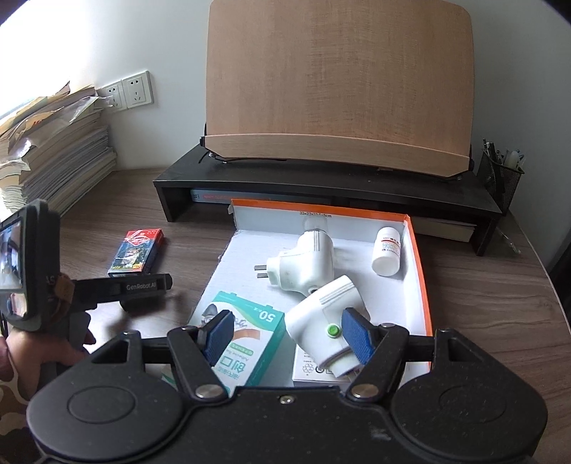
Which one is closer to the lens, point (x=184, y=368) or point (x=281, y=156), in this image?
point (x=184, y=368)
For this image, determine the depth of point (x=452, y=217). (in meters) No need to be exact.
0.31
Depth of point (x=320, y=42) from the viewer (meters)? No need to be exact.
0.27
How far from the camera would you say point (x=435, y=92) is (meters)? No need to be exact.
0.27
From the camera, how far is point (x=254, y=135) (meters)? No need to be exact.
0.34
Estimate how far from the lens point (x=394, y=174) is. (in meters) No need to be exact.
0.33
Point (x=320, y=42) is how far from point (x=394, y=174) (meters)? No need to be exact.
0.21
